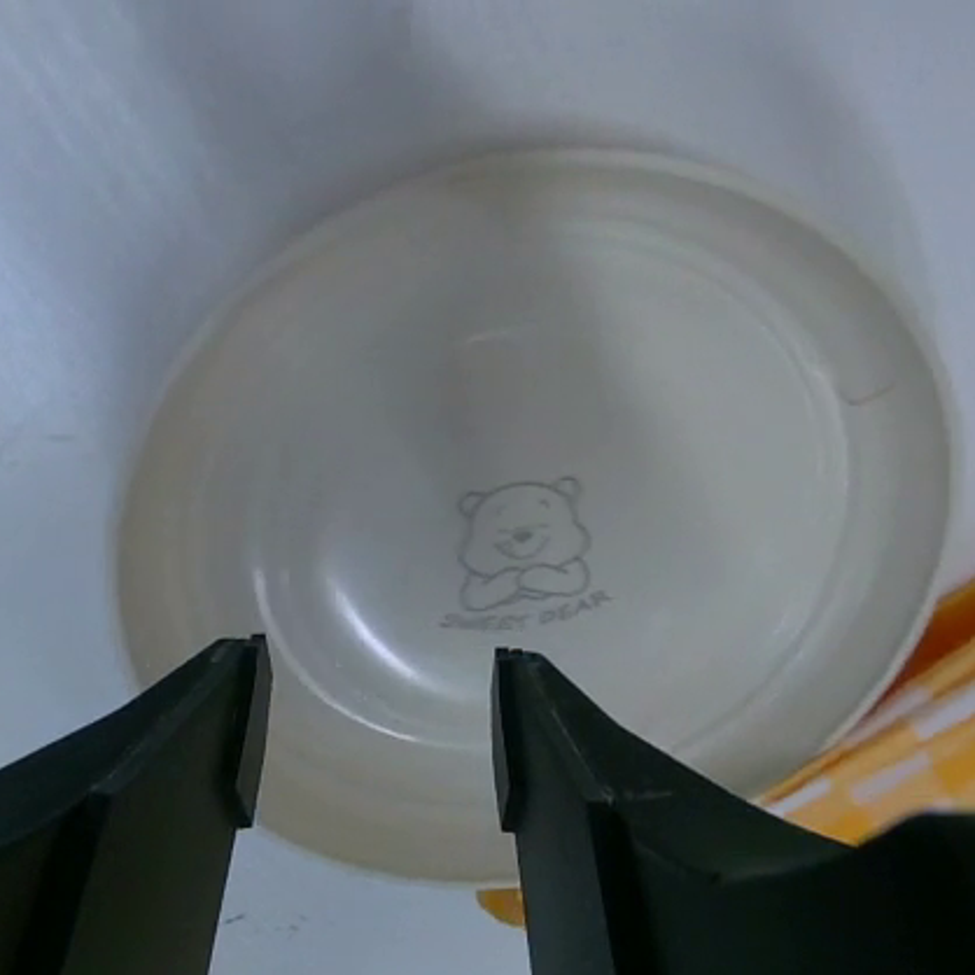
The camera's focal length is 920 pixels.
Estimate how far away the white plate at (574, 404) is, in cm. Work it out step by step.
Physical size ≈ 20.8 cm
Edge pixels: (130, 642), (937, 365)
Size in the image = √((937 − 130)² + (642 − 365)²) = 853 px
Distance from the camera = focal length × physical size / size in the image = 920 × 20.8 / 853 = 22.4 cm
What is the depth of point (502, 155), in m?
0.184
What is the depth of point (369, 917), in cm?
31.1
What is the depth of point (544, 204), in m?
0.191
